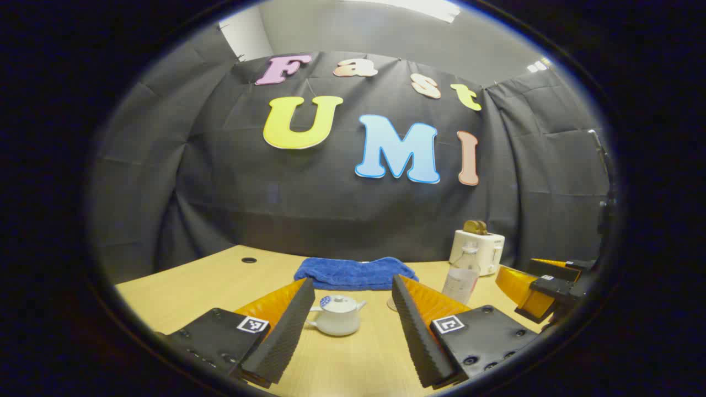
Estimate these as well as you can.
the depth at the small white teapot near (337, 315)? 22.7cm
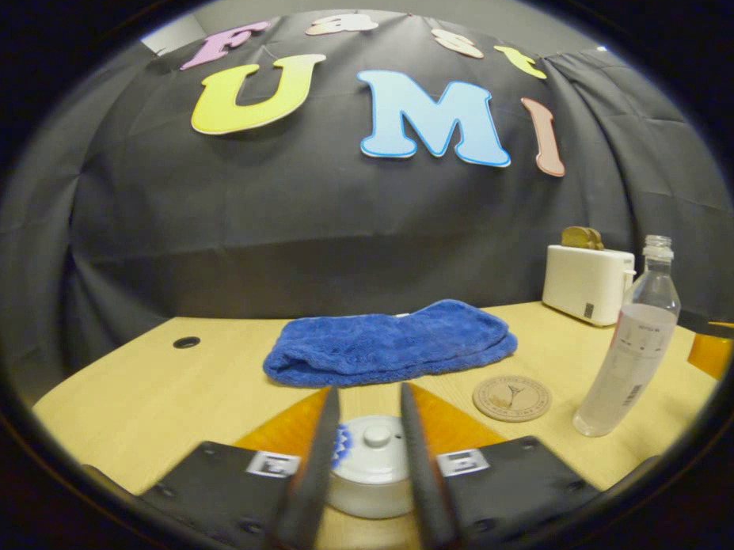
the depth at the round brown cork coaster near (511, 398)? 20.8cm
